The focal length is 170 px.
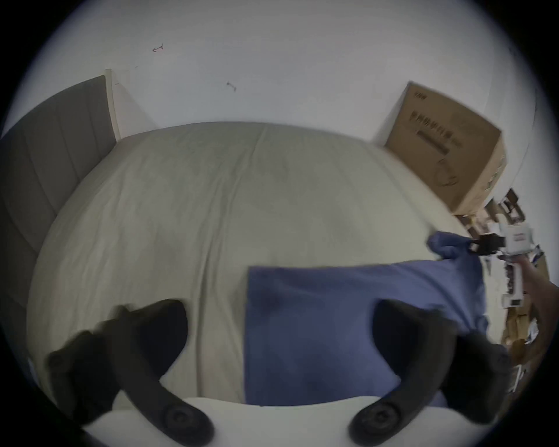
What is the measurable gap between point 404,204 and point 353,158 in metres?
0.242

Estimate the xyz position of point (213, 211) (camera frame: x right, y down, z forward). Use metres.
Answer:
(-0.109, -0.021, 0.261)

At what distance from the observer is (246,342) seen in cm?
14.3

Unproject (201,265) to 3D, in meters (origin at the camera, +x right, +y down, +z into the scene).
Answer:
(-0.102, 0.054, 0.196)

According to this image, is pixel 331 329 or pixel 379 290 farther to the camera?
pixel 379 290

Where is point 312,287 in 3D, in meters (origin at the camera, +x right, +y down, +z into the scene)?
(0.041, 0.080, 0.195)

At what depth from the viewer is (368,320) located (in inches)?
6.78

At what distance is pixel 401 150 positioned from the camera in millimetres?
719

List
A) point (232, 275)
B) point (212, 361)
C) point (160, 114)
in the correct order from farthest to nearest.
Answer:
point (160, 114)
point (232, 275)
point (212, 361)

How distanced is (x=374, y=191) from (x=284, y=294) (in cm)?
35.9

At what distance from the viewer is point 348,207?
32.1cm

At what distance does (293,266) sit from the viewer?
0.708 ft

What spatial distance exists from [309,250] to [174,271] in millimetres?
190

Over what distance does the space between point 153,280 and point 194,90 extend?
0.708 metres

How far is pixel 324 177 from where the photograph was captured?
385 millimetres

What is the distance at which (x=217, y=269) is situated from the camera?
0.197 m

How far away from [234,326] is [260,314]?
3.2 cm

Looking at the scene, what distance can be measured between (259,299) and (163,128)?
80.8 cm

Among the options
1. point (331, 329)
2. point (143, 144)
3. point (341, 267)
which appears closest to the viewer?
point (331, 329)

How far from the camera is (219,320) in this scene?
15.5 cm

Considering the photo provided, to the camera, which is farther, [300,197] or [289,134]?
[289,134]

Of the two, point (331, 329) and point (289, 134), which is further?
point (289, 134)

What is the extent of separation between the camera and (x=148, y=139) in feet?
1.536
